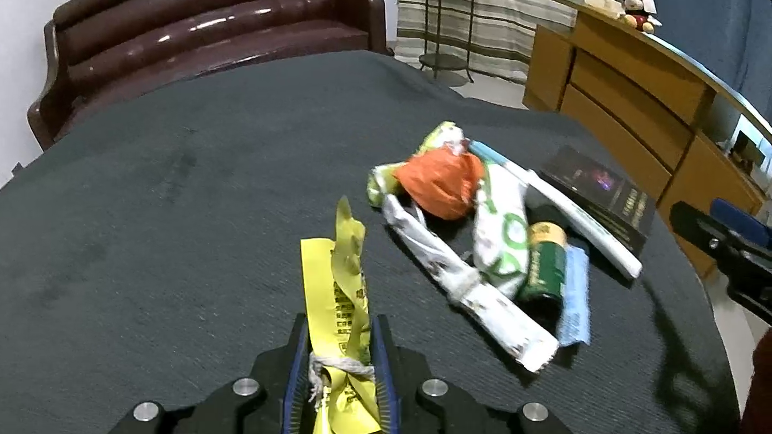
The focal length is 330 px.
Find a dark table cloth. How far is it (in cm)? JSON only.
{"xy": [135, 266], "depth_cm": 17.1}
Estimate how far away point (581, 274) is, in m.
0.139
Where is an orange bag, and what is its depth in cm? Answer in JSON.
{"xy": [442, 179], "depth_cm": 15.6}
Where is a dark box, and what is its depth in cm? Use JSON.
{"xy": [606, 193], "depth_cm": 15.6}
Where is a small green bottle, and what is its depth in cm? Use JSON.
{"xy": [541, 298], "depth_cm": 12.5}
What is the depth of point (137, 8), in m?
1.213
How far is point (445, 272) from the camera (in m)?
0.146
